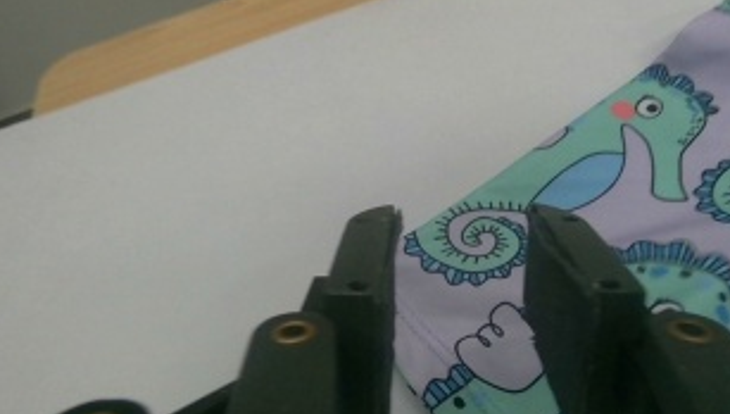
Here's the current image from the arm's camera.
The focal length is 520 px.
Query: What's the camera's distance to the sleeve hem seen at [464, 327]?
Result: The sleeve hem seen at [464, 327] has a depth from the camera of 14.8 centimetres.
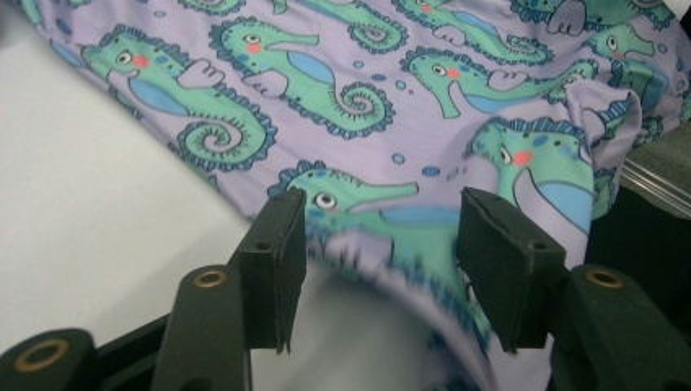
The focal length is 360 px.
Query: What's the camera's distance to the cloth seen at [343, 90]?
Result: The cloth seen at [343, 90] has a depth from the camera of 19.3 centimetres.
